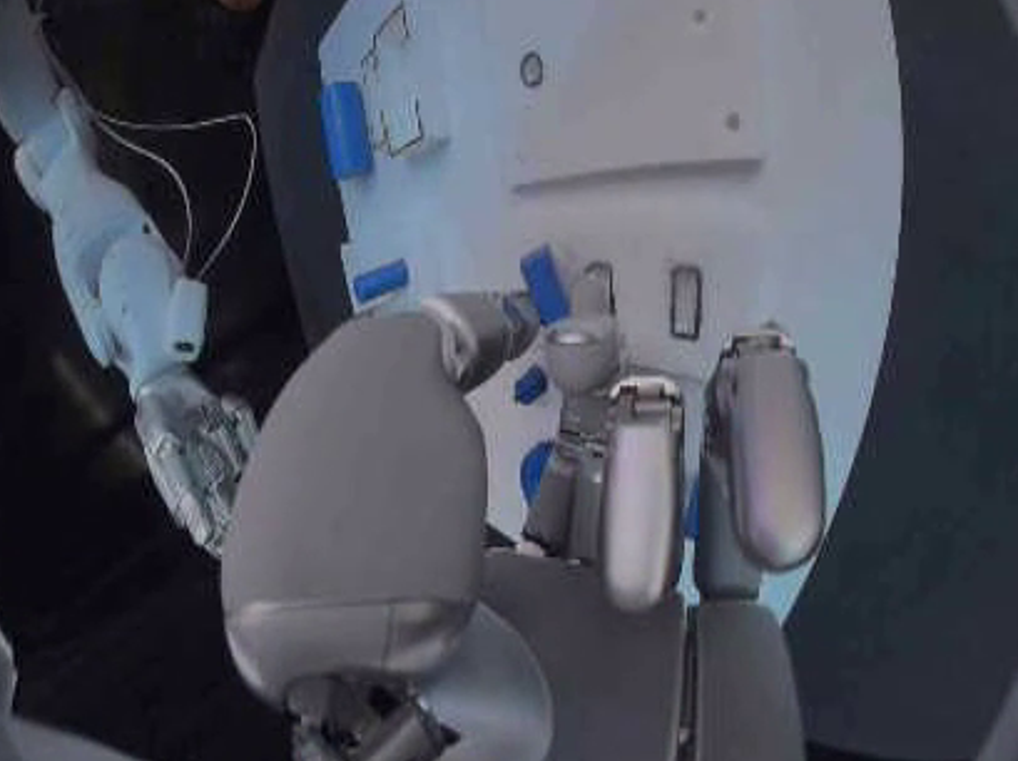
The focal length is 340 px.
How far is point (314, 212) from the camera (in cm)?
34.0
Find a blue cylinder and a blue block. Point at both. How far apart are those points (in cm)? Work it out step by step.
Blue cylinder: at (389, 277), depth ≈ 22.8 cm
Blue block: at (344, 120), depth ≈ 20.4 cm
Offset in the image plane ≈ 9.6 cm
Depth offset = 22.8 - 20.4 = 2.4 cm
Distance = √(offset in the image plane² + depth offset²) = √(9.6² + 2.4²) = 9.9 cm
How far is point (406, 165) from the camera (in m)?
0.209
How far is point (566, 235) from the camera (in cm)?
14.9
